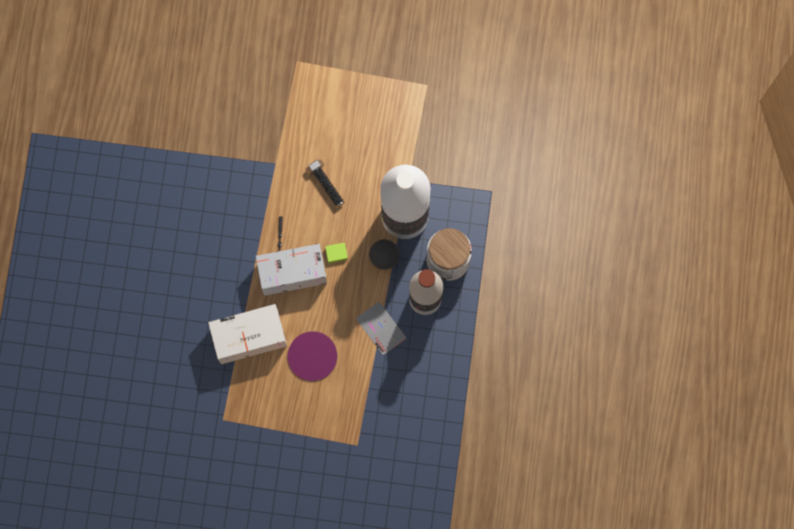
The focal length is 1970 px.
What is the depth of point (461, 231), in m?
3.68
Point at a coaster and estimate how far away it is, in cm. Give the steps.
Pixel: (312, 355)
Edge pixels: (288, 356), (337, 356)
Span in the image = 337 - 288 = 49 px
Physical span: about 9.0 cm
Depth = focal length * physical span / span in the image = 1970 * 9.0 / 49 = 361.8 cm
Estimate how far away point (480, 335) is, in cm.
446.7
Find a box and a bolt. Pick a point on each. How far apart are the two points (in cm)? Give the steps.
Box: pixel (247, 334), depth: about 357.8 cm
Bolt: pixel (324, 182), depth: about 367.7 cm
Offset in the image plane: about 31.1 cm
Depth offset = 367.7 - 357.8 = 9.9 cm
Straight-line distance = sqrt(offset in the image plane^2 + depth offset^2) = sqrt(31.1^2 + 9.9^2) = 32.6 cm
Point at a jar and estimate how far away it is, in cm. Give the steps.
Pixel: (448, 254)
Edge pixels: (427, 254), (471, 254)
Span in the image = 471 - 427 = 44 px
Physical span: about 7.9 cm
Depth = focal length * physical span / span in the image = 1970 * 7.9 / 44 = 353.7 cm
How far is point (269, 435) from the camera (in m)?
3.62
